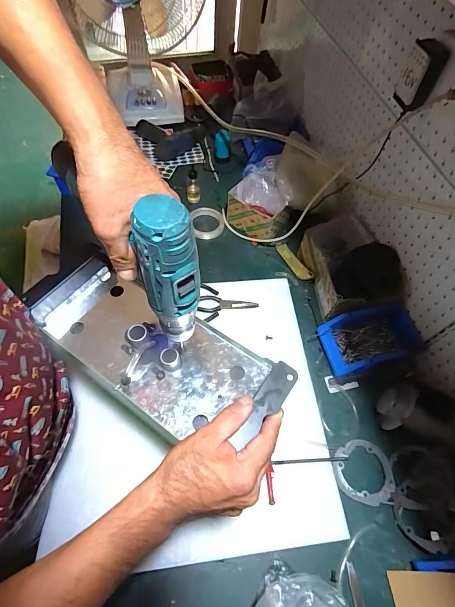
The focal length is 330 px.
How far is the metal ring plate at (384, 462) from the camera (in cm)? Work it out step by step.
Edge pixels: (365, 440), (365, 504)
Real size: about 11.9 cm
Apparent size = 504 - 440 = 64 px
Distance = focal length * real size / apparent size = 330 * 11.9 / 64 = 61.4 cm
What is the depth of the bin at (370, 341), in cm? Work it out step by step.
Edge pixels: (325, 355), (413, 322)
Real size: about 20.0 cm
Apparent size = sqrt((413 - 325)^2 + (355 - 322)^2) = 94 px
Distance = focal length * real size / apparent size = 330 * 20.0 / 94 = 70.2 cm
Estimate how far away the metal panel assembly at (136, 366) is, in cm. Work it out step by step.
Edge pixels: (39, 296), (261, 424)
Real size: about 33.8 cm
Apparent size = sqrt((261 - 39)^2 + (424 - 296)^2) = 256 px
Distance = focal length * real size / apparent size = 330 * 33.8 / 256 = 43.6 cm
